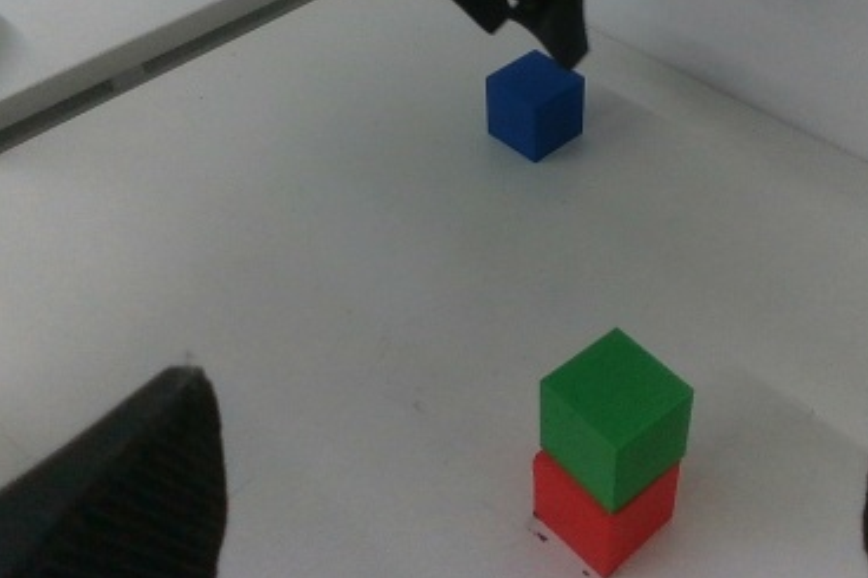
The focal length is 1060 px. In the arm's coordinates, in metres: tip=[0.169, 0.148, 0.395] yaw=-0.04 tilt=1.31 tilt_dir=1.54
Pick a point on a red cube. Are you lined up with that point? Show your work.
Red cube: pixel (602, 515)
Going straight down, the gripper lands: below the picture
Error right in the picture ~ 0.041 m
Error up in the picture ~ 0.232 m
Picture right, in the arm's axes = (cos(yaw), sin(yaw)) = (cos(-0.04), sin(-0.04)) = (0.999, -0.040)
Picture up, in the arm's axes = (-sin(yaw), cos(yaw)) = (0.040, 0.999)
Move = error right * picture right + error up * picture up = 0.041 * (0.999, -0.040) + 0.232 * (0.040, 0.999) = (0.050, 0.230) m
Target = tip + move = (0.169, 0.148) + (0.050, 0.230) = (0.219, 0.378) m
Distance to move = sqrt(0.050**2 + 0.230**2) = 0.235 m
Lined up (within 0.02 m)? 0.235 >= 0.02, so no
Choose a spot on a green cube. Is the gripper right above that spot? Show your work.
Green cube: pixel (614, 414)
Going straight down, the gripper lands: below the picture
Error right in the picture ~ 0.044 m
Error up in the picture ~ 0.240 m
Picture right, in the arm's axes = (cos(yaw), sin(yaw)) = (cos(-0.04), sin(-0.04)) = (0.999, -0.040)
Picture up, in the arm's axes = (-sin(yaw), cos(yaw)) = (0.040, 0.999)
Move = error right * picture right + error up * picture up = 0.044 * (0.999, -0.040) + 0.240 * (0.040, 0.999) = (0.054, 0.238) m
Target = tip + move = (0.169, 0.148) + (0.054, 0.238) = (0.223, 0.386) m
Distance to move = sqrt(0.054**2 + 0.238**2) = 0.244 m
Lined up (within 0.02 m)? 0.244 >= 0.02, so no
